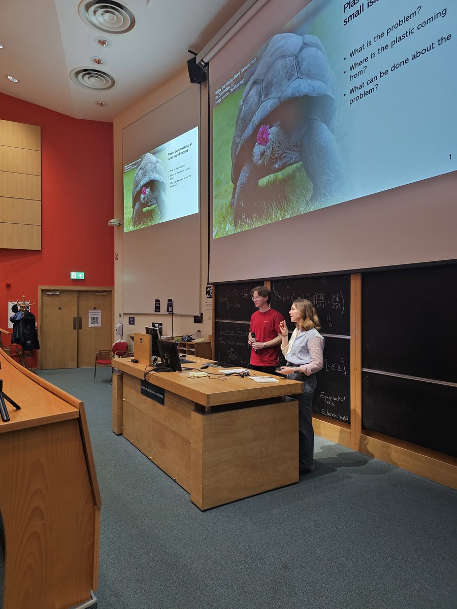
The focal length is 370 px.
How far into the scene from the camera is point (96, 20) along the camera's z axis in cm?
554

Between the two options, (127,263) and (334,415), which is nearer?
(334,415)

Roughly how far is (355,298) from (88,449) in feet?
9.06

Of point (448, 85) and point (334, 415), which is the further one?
point (334, 415)

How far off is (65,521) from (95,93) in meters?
8.20

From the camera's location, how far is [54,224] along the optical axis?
8.30 m

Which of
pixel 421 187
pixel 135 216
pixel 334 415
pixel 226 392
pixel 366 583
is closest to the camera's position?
pixel 366 583

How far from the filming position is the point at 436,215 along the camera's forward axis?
9.34 feet

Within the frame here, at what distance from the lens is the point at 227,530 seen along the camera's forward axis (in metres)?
2.23

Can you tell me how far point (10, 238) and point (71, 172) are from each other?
198 centimetres

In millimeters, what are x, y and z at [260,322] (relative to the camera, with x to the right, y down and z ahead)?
(332, 181, 3863)

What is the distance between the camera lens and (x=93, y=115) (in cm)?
849

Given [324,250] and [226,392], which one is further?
[324,250]

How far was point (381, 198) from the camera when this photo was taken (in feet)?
10.6

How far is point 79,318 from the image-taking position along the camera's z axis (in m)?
8.62

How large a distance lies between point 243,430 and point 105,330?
22.9ft

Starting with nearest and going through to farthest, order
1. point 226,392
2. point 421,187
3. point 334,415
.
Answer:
1. point 226,392
2. point 421,187
3. point 334,415

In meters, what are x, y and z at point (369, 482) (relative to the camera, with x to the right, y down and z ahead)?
(1.08, 1.37, 2.87)

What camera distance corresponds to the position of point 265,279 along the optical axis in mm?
4688

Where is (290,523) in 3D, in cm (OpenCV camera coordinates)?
(38, 134, 229)

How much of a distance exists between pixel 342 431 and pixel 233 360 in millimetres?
2058

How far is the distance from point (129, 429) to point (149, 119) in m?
6.26

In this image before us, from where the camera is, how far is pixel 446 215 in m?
2.79
